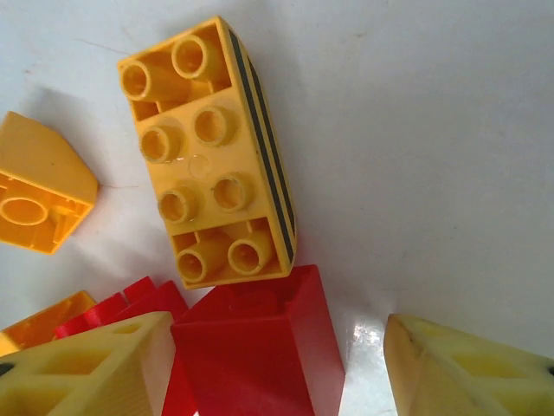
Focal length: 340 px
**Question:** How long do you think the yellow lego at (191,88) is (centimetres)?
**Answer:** 6.2 centimeters.

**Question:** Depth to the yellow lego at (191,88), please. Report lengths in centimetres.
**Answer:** 8.8 centimeters.

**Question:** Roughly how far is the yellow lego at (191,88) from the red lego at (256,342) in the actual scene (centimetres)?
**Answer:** 6.5 centimeters.

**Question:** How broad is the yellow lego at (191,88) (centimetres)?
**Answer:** 3.5 centimeters.

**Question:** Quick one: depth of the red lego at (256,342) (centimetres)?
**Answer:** 7.6 centimeters.

